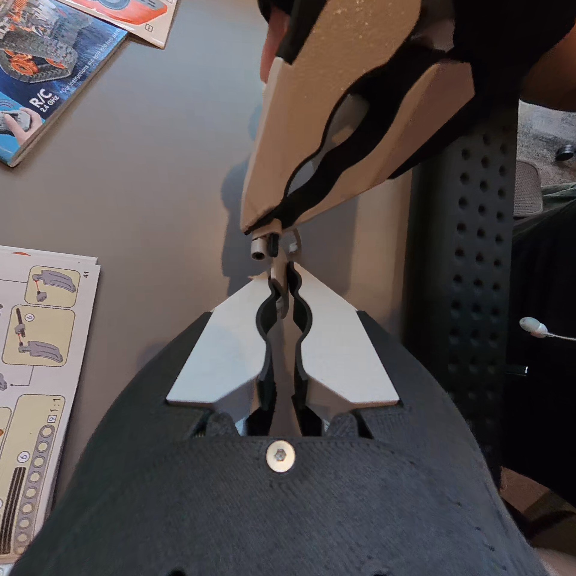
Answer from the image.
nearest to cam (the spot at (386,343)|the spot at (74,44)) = the spot at (386,343)
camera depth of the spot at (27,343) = 0.150 m
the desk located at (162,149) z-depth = 0.173 m
